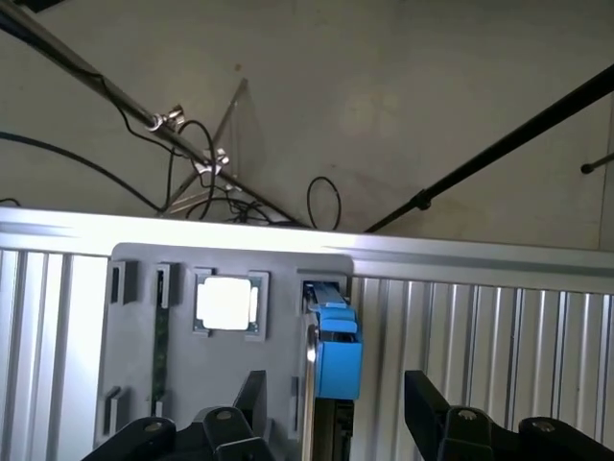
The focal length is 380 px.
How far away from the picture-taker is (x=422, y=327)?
33.3 centimetres

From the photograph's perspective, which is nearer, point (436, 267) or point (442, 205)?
point (436, 267)

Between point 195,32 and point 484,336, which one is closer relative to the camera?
point 484,336

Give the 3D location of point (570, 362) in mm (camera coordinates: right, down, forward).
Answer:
(236, 114, 334)

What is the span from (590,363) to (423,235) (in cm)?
85.4

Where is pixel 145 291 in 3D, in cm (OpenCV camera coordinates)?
(-13.8, 4.8, 32.3)

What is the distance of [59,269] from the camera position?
0.329m

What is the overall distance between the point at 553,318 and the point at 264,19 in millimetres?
1192

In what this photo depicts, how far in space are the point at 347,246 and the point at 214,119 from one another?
3.190ft

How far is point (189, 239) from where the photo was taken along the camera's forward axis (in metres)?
0.328

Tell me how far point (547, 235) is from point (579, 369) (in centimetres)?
99.9

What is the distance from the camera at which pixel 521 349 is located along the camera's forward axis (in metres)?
0.334

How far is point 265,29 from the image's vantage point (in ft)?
3.887

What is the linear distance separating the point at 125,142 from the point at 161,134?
0.744 meters

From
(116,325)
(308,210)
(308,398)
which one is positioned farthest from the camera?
(308,210)

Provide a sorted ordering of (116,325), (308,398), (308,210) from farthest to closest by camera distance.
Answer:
(308,210) > (116,325) > (308,398)

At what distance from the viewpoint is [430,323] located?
33.3 centimetres

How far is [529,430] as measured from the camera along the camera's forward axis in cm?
10.0

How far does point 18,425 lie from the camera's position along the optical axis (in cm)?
32.5

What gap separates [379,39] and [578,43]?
0.647 meters

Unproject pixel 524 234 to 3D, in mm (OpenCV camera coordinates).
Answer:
(687, 0, 1181)

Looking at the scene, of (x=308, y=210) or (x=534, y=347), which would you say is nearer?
(x=534, y=347)

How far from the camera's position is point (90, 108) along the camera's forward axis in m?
1.171
